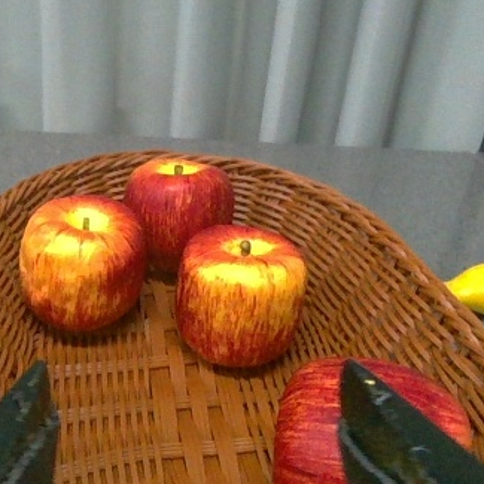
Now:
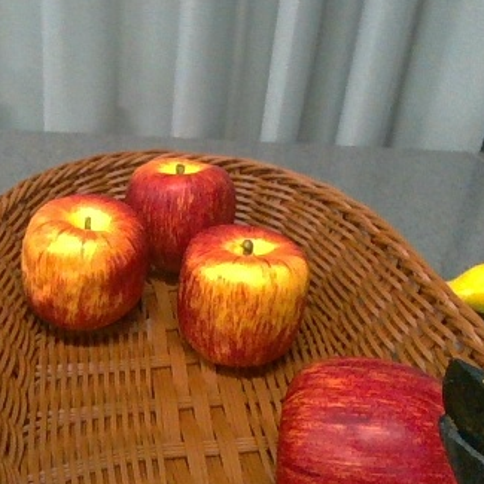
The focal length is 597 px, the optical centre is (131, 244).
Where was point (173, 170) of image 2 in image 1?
[171, 171]
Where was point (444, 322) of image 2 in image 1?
[441, 322]
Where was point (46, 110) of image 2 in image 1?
[45, 111]
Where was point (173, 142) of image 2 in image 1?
[172, 142]
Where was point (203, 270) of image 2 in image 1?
[200, 270]
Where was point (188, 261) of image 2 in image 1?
[186, 261]
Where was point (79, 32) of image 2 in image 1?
[78, 32]
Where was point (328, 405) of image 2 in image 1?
[324, 406]
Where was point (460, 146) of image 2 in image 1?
[459, 147]
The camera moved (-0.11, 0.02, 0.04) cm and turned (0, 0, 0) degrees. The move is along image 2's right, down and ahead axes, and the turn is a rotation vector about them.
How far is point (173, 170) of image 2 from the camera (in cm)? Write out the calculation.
Same point in image 1: (171, 171)
Lens distortion: small
Corrected for the turn = (171, 171) rotated by (0, 0, 0) degrees = (171, 171)
Disparity in x = 171 - 173 = -2 px, too small to triangulate
Depth ≈ 35.4 cm
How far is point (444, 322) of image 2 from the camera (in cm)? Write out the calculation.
Same point in image 1: (441, 322)
Lens distortion: small
Corrected for the turn = (441, 322) rotated by (0, 0, 0) degrees = (441, 322)
Disparity in x = 441 - 444 = -3 px, too small to triangulate
Depth ≈ 27.1 cm
